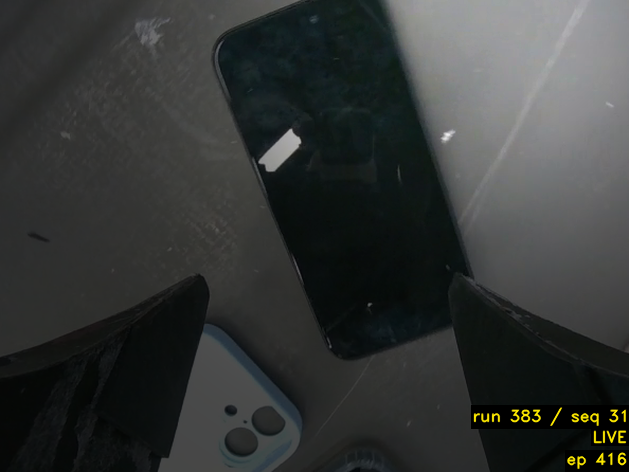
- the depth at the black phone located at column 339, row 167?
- 6.7 in.
